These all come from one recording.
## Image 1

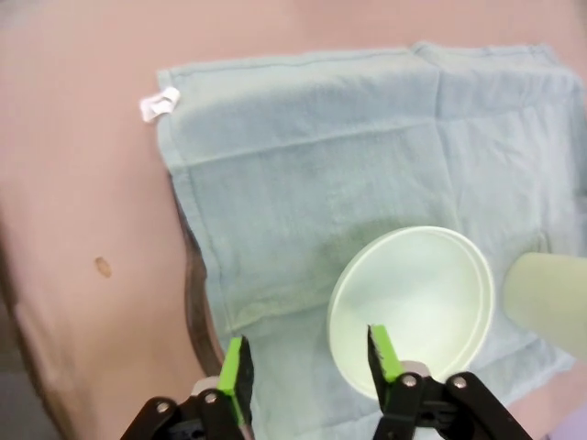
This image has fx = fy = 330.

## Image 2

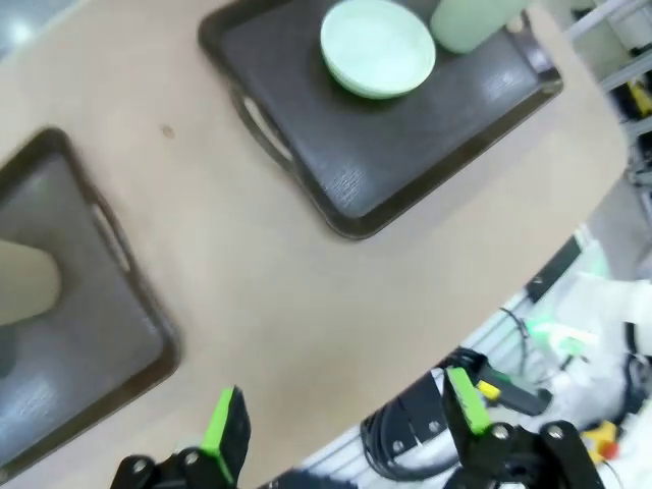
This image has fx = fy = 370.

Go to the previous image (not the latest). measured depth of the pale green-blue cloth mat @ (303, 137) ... 21.5 centimetres
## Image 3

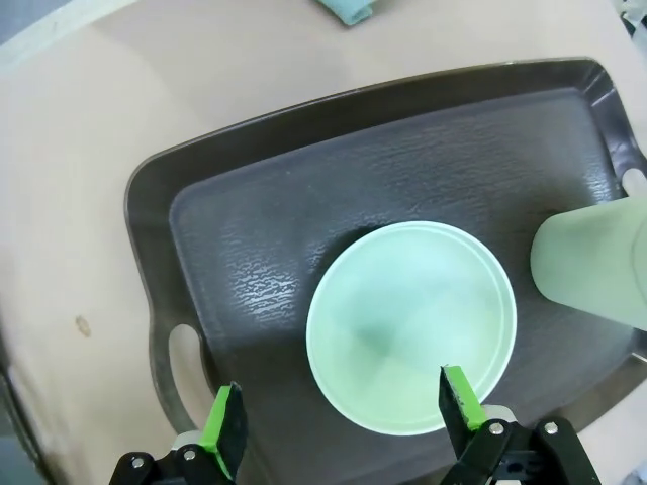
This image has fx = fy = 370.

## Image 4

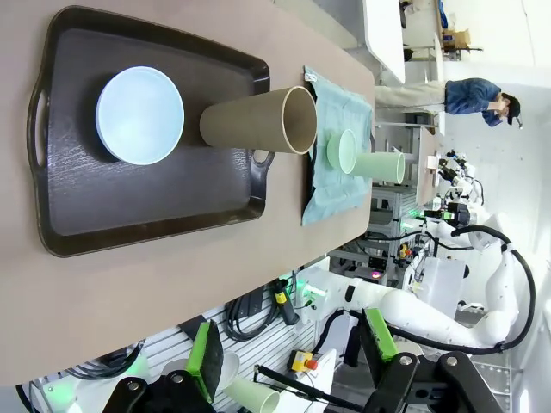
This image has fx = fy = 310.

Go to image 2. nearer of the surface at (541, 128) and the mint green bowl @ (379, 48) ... the mint green bowl @ (379, 48)
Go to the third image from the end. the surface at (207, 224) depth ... 33.6 centimetres
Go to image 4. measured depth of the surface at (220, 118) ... 42.9 centimetres
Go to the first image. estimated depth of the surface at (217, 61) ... 20.4 centimetres
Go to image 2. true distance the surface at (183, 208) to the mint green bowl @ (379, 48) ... 25.3 centimetres
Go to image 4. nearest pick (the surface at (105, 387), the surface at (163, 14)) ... the surface at (163, 14)
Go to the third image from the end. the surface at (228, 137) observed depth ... 34.0 centimetres
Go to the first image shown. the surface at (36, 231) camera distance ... 18.6 centimetres
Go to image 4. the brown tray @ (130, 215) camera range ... 40.8 centimetres
